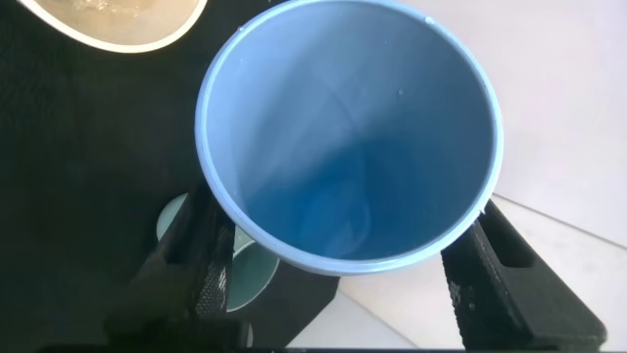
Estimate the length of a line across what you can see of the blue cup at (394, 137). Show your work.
Real size ≈ 7.5 cm
Edges: (196, 137), (502, 137)
Apparent size = 502 - 196 = 306 px
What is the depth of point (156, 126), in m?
0.25
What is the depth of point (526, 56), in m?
0.38
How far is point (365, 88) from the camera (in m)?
0.12
